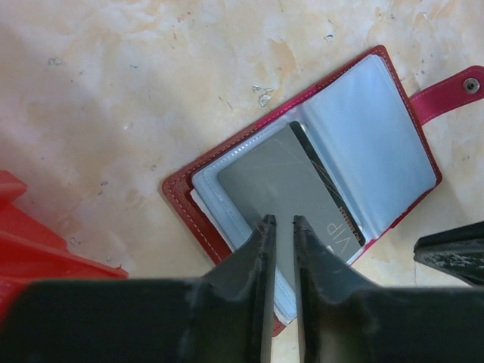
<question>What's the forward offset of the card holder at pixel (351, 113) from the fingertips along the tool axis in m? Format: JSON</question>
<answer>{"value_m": 0.073}</answer>
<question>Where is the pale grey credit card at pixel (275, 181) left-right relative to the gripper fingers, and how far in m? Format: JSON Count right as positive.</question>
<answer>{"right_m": -0.005}</answer>
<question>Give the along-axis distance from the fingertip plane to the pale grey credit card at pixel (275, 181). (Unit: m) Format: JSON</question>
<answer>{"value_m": 0.029}</answer>
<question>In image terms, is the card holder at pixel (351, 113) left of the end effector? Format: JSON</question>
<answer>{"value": false}</answer>
